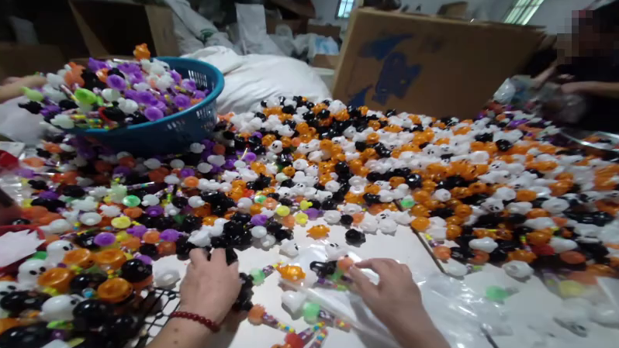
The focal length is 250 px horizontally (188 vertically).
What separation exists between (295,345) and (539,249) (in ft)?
1.840

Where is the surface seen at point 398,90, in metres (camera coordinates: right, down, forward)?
(0.357, -0.446, 1.172)

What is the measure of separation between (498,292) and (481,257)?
8.7cm

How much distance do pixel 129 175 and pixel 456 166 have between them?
0.790 metres

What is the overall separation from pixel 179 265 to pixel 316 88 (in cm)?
86.4

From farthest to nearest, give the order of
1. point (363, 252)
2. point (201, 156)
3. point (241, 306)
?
1. point (201, 156)
2. point (363, 252)
3. point (241, 306)

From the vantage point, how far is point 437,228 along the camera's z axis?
578 millimetres

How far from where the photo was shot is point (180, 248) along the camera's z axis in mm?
416

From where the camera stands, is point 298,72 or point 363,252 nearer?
point 363,252

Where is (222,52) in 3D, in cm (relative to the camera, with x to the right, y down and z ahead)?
(-42.8, -76.6, 129.2)

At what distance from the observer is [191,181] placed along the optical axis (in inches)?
20.21

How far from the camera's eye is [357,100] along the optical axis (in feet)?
3.963

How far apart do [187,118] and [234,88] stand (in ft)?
1.334

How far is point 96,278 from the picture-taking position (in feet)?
0.866

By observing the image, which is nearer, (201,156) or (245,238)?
(245,238)

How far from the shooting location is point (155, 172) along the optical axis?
52.0cm

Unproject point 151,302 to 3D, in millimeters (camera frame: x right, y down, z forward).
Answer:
(-255, 275, 330)

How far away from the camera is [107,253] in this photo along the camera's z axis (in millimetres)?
293

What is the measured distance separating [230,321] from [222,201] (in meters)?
0.299

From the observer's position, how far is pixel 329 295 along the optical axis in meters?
0.383

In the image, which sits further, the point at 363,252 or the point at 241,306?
the point at 363,252

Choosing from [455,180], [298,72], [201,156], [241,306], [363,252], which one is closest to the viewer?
[241,306]

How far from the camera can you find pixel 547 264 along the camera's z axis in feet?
1.689
